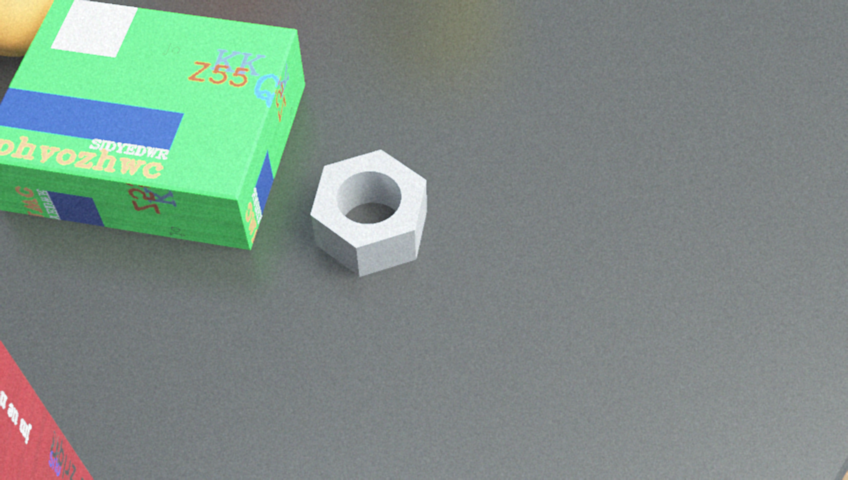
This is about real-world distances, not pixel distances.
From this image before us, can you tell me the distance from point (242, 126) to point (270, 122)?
0.038 ft

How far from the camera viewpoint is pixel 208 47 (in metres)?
0.370

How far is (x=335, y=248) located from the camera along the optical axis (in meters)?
0.353

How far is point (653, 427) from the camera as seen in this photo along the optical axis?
1.071ft

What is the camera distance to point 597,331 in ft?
1.128

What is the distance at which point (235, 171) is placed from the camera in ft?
1.123

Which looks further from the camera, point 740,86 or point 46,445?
point 740,86

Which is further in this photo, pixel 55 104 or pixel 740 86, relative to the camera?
pixel 740 86

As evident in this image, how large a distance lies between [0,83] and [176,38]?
74 millimetres

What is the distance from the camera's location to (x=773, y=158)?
1.242ft

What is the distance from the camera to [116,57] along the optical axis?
368mm

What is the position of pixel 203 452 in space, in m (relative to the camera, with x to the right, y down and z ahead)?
(-0.062, 0.060, 0.324)

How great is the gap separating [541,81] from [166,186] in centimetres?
13.6

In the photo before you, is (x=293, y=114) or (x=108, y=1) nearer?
(x=293, y=114)

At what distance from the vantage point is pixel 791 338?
34.2 centimetres

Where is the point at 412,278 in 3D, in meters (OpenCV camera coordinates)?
(-0.004, 0.012, 0.355)

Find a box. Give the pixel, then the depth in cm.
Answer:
(149, 121), 35.3 cm

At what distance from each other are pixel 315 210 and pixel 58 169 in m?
0.078
